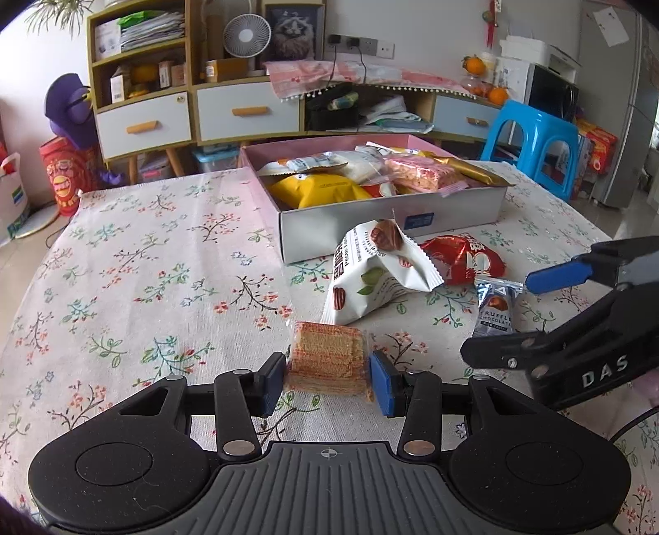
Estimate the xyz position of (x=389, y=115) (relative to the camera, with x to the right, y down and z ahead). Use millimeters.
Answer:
(234, -668, 1072)

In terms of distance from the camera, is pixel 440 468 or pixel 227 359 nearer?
pixel 440 468

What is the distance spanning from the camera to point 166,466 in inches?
1.91

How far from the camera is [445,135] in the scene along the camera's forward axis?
1151mm

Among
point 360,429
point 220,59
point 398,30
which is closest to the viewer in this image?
point 360,429

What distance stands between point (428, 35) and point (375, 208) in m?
1.454

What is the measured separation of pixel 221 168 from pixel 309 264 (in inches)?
40.27

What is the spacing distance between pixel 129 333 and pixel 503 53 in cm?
183.4

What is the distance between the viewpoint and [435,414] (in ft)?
0.243

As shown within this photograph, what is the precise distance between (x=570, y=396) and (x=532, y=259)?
0.759 feet

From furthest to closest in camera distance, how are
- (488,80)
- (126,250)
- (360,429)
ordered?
(488,80) > (126,250) > (360,429)

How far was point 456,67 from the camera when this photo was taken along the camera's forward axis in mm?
1160

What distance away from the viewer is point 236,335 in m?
0.190

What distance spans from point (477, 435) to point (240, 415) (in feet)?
0.197

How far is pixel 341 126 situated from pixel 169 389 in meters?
1.153

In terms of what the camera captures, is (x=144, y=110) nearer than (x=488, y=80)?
Yes

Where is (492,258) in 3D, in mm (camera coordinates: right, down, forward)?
(125, -20, 214)

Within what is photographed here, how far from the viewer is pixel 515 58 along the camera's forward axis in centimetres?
99.5

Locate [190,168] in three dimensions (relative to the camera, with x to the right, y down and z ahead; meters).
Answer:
(-0.561, -0.465, 1.075)

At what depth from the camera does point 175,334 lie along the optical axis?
18.6 cm

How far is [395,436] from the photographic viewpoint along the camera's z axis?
0.143m

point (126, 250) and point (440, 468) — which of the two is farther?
point (126, 250)

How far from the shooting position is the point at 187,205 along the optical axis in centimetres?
32.0
